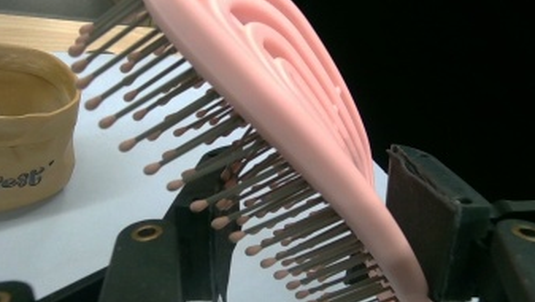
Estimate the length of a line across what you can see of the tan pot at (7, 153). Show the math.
Physical size ≈ 9.5 cm
Edge pixels: (10, 46), (10, 209)
Size in pixels = 209 - 46 = 163 px
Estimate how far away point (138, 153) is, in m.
0.289
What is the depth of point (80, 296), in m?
0.061
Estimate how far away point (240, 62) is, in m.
0.062
